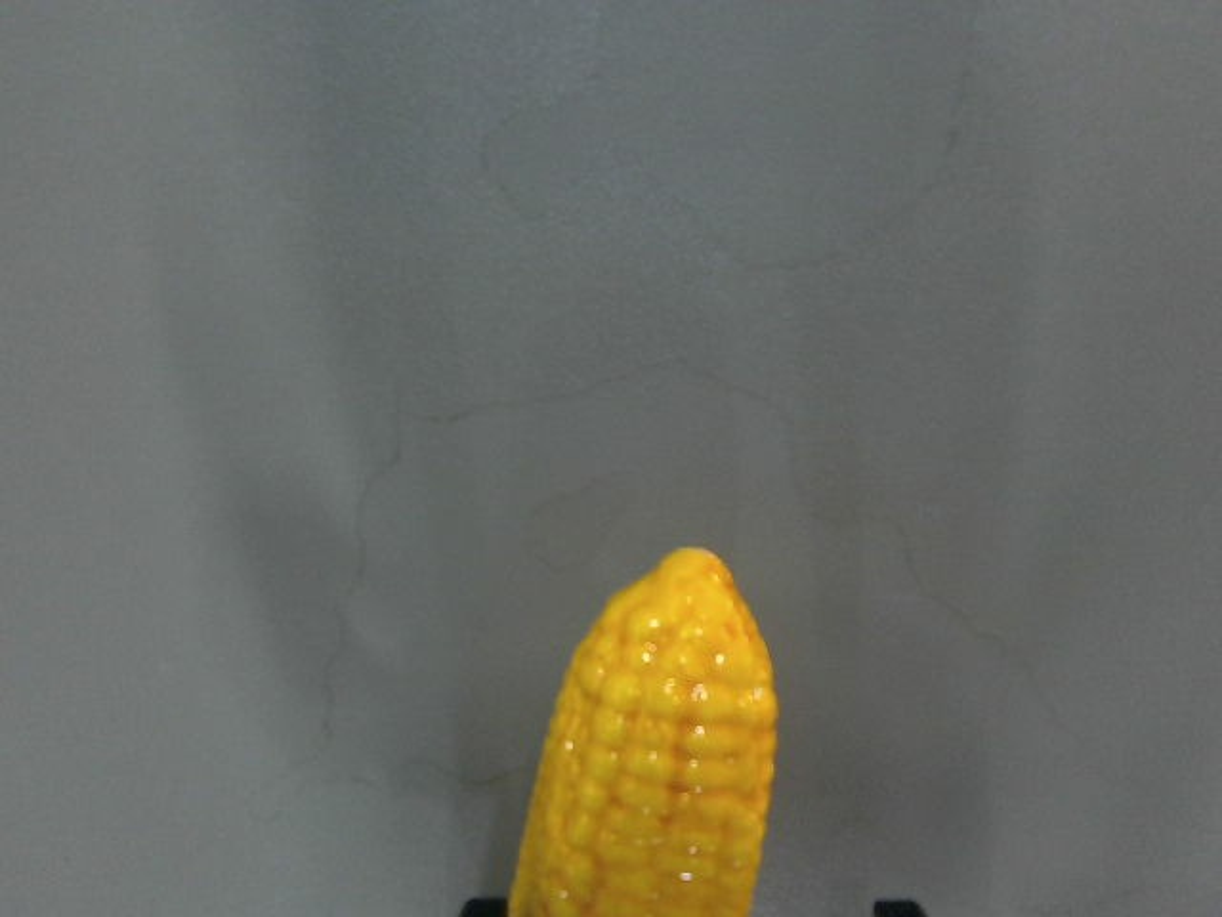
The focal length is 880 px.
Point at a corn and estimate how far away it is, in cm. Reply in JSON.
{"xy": [652, 797], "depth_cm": 12.6}
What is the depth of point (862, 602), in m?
0.157
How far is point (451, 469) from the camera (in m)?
0.154
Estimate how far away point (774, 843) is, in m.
0.165
